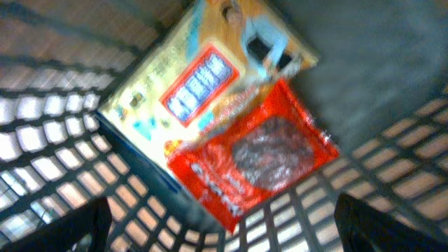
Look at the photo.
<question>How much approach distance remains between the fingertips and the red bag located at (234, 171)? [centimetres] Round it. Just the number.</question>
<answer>15</answer>
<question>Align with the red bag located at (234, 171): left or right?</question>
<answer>right</answer>
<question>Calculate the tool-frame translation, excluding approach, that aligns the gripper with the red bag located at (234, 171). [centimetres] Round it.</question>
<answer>right by 1; down by 10</answer>
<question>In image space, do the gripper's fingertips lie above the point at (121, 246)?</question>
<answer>yes</answer>
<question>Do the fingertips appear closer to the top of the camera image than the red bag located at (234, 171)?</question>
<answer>no</answer>
